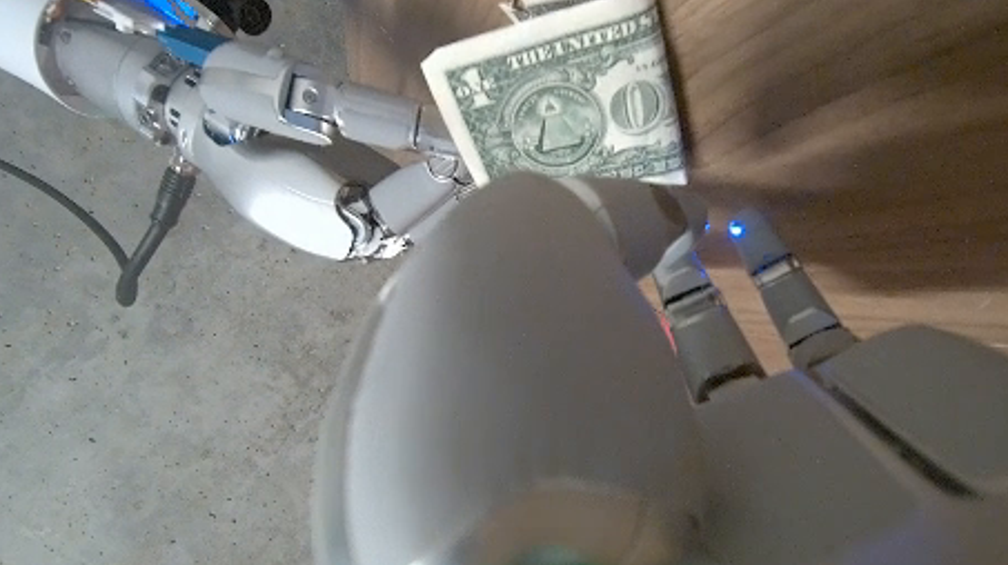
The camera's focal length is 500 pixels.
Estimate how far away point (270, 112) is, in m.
0.22
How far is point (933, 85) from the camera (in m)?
0.11
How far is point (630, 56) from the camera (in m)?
0.15
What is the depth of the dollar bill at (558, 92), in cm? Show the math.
True size ≈ 7.7 cm
Opposite edges: (441, 110), (667, 77)
Size in the image = √((667 − 441)² + (110 − 77)²) = 228 px
Distance = focal length × true size ÷ size in the image = 500 × 7.7 ÷ 228 = 16.9 cm
